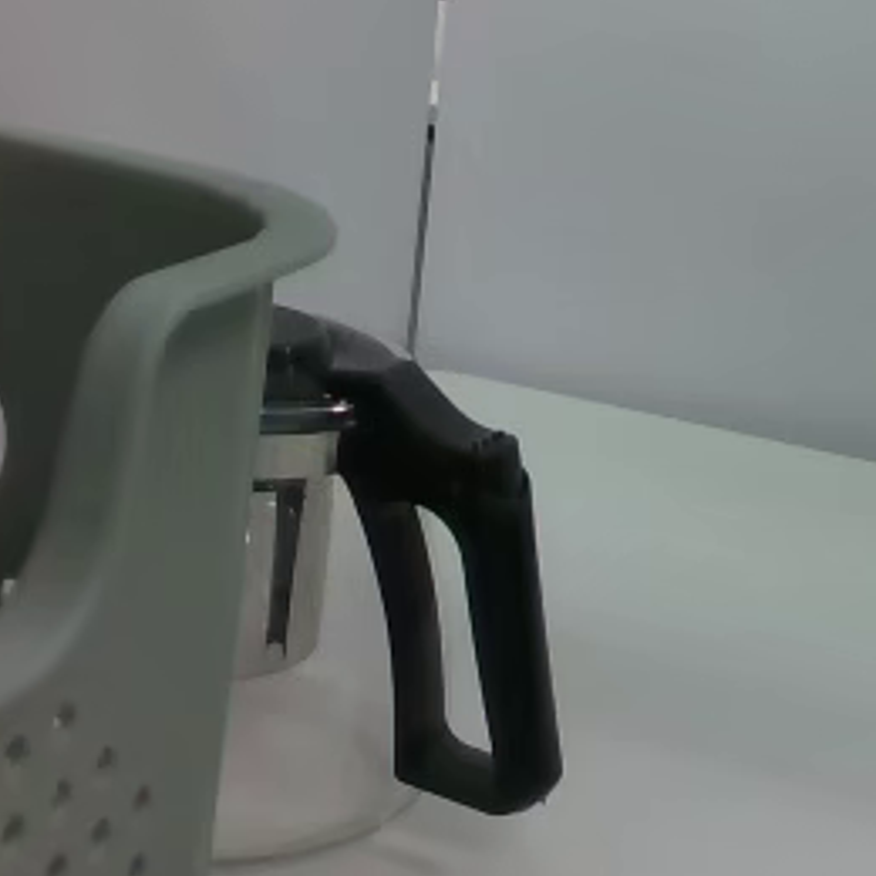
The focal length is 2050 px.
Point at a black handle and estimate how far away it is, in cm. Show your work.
Location: (416, 456)
Opposite edges: (412, 361), (497, 815)
Size in the image = sqrt((497 - 412)^2 + (815 - 361)^2) = 462 px
Physical size: about 11.1 cm
Distance from the camera = focal length * physical size / size in the image = 2050 * 11.1 / 462 = 49.3 cm
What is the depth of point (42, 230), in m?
0.326
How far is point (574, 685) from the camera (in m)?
0.621
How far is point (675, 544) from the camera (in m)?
0.746
